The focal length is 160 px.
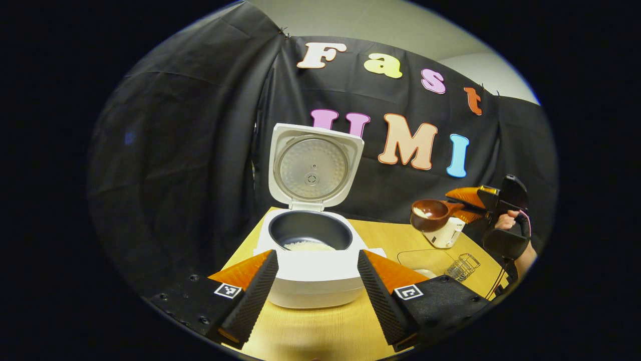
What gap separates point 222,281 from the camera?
0.073 m

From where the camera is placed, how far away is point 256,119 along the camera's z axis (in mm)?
719

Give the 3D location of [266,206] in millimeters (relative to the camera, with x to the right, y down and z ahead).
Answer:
(-295, 139, 830)

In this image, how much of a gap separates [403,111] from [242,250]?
3.210 feet

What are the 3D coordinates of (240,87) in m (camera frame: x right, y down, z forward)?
(-0.376, -0.509, 0.549)

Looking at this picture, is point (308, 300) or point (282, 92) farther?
point (282, 92)

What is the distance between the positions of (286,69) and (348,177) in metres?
0.824

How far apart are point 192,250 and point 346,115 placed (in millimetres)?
1024

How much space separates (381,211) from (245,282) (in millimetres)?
834

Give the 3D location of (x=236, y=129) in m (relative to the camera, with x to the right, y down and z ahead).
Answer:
(-0.390, -0.285, 0.625)

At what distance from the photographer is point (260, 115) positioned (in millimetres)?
727

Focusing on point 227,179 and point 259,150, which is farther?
point 259,150

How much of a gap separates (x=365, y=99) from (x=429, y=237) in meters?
0.840

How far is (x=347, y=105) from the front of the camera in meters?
0.734

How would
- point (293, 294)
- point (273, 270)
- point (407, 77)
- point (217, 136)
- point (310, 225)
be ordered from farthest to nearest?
point (407, 77) > point (217, 136) > point (310, 225) > point (293, 294) > point (273, 270)

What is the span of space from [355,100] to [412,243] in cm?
83.4

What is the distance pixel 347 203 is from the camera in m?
0.842

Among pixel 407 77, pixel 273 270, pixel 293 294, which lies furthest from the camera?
pixel 407 77

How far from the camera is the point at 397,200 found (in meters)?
0.787

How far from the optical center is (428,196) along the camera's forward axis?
74.6cm

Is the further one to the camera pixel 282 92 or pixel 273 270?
pixel 282 92

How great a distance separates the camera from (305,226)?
17.12 inches

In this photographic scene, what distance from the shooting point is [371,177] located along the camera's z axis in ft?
2.603
